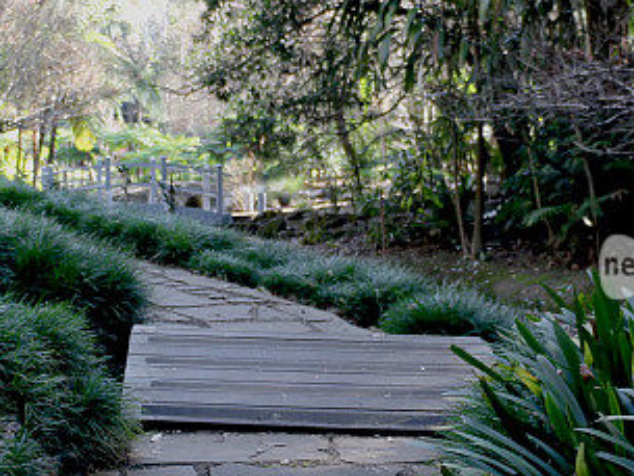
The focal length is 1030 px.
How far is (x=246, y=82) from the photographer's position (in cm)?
1007

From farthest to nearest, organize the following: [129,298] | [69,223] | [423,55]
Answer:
[423,55] → [69,223] → [129,298]

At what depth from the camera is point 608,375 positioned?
91.4 inches

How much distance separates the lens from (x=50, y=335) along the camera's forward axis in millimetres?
3449

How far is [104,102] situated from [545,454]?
17801 millimetres

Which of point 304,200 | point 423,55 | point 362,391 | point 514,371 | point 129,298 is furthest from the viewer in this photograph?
point 304,200

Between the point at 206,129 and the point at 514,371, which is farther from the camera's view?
the point at 206,129

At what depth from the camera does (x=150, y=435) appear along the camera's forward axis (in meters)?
3.39

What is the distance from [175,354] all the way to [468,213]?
5319mm

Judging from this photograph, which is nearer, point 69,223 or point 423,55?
point 69,223

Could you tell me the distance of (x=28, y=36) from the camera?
15.2 m

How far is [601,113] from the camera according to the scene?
6.69 metres

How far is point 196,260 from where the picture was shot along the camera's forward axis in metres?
6.90

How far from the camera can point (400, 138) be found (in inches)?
372

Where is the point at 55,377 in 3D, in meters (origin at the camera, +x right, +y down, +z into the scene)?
(-0.81, 0.43, 3.10)

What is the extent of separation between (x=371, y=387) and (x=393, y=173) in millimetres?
6034

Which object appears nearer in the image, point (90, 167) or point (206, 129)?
point (90, 167)

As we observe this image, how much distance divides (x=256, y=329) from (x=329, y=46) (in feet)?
16.0

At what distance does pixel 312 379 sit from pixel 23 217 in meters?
2.10

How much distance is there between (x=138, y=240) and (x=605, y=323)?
511 centimetres

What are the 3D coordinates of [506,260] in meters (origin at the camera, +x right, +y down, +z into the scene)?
(1.51, 0.19, 8.43)

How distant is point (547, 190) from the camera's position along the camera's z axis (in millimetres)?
8208

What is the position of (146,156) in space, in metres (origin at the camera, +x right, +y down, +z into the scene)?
(-3.45, -1.63, 20.50)
